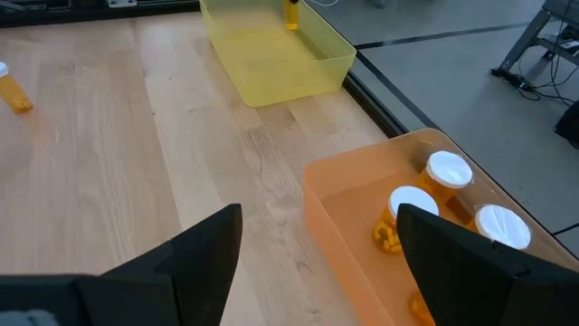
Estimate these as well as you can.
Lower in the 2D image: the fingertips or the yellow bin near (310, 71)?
The fingertips are lower in the 2D image.
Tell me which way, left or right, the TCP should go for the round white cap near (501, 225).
The side of the gripper that the round white cap near (501, 225) is on is the right.
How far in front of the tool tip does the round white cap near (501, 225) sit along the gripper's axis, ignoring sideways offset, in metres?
Along the gripper's pointing direction, the round white cap near (501, 225) lies ahead of the fingertips by 0.130 metres.
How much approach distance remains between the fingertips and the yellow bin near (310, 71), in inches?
The forward distance from the fingertips along the tool axis to the yellow bin near (310, 71) is 13.7 inches.
